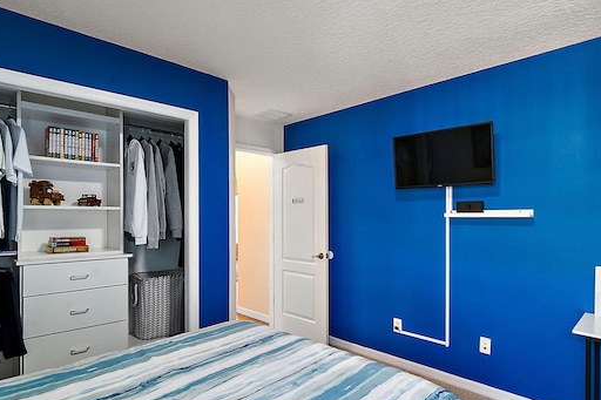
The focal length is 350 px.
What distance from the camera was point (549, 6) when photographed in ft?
6.42

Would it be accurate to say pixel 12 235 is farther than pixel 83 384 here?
Yes

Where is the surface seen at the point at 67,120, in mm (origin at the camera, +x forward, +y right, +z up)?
(2586, -1751, 596)

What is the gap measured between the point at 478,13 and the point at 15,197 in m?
2.90

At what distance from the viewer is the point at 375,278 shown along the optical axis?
11.4 ft

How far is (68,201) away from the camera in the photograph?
2.65m

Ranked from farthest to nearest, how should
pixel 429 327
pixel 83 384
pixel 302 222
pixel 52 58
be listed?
pixel 302 222, pixel 429 327, pixel 52 58, pixel 83 384

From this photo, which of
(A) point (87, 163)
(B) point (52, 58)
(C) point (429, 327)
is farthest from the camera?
(C) point (429, 327)

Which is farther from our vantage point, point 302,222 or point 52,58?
point 302,222

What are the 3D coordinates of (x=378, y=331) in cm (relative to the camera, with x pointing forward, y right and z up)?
(342, 75, -128)

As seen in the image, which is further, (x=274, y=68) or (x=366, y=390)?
(x=274, y=68)

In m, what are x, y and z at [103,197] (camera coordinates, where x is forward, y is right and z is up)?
(2.81, -1.61, 0.02)

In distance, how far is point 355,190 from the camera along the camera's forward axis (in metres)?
3.66

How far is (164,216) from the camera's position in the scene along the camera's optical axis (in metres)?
2.92

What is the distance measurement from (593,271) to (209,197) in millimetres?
2659

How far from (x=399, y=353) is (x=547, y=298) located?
1.32 metres

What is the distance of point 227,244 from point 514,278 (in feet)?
7.19

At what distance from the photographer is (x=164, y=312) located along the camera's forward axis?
9.23 ft

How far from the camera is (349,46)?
7.76 ft

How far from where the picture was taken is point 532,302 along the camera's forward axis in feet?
8.36

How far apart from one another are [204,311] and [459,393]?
2.08 meters

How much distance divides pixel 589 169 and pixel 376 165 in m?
1.59

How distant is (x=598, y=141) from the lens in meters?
2.34
